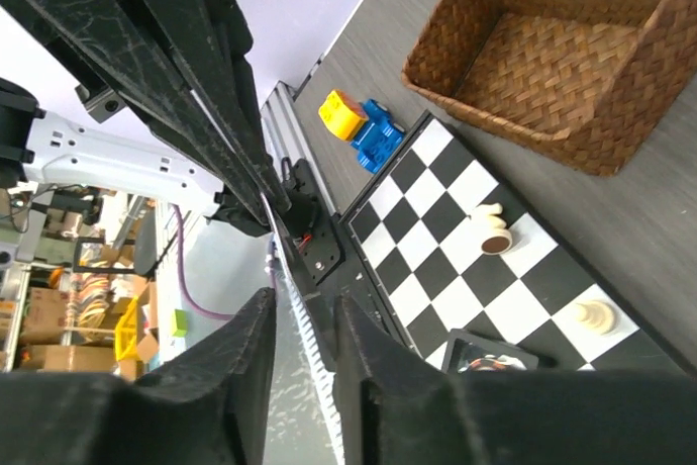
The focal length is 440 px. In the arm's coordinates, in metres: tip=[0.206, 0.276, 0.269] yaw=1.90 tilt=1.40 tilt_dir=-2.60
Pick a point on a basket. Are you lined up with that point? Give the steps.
Basket: at (562, 73)
Where the gripper would land if lowered vertically: (596, 364)
Offset right in the image ~ 0.032 m (measured parallel to the ground, though from here the point appears left of the landing spot)
Offset up in the image ~ 0.233 m
Image right, in the arm's axes = (cos(yaw), sin(yaw)) = (cos(1.90), sin(1.90)) = (-0.323, 0.946)
Image up, in the arm's axes = (-sin(yaw), cos(yaw)) = (-0.946, -0.323)
Move = offset right * image right + offset up * image up = 0.032 * (-0.323, 0.946) + 0.233 * (-0.946, -0.323) = (-0.231, -0.045) m
Goal = tip + move = (0.206, 0.276) + (-0.231, -0.045) = (-0.025, 0.231) m
Distance to move = sqrt((-0.231)**2 + (-0.045)**2) = 0.235 m
Lined up (within 0.02 m)? 0.235 >= 0.02, so no
